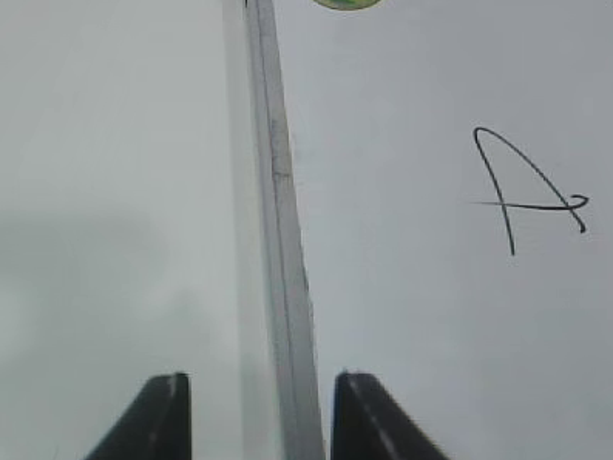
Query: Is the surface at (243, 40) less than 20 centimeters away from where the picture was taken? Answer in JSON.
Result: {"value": false}
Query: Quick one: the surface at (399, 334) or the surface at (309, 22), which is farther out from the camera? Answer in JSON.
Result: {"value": "surface at (309, 22)"}
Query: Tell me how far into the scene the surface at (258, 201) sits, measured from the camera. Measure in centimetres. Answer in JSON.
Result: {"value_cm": 43.8}
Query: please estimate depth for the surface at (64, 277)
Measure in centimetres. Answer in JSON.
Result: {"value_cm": 39.9}
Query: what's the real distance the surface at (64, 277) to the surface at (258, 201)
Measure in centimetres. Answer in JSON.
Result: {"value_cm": 11.7}
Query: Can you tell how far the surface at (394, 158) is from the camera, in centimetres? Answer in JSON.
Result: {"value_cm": 46.3}
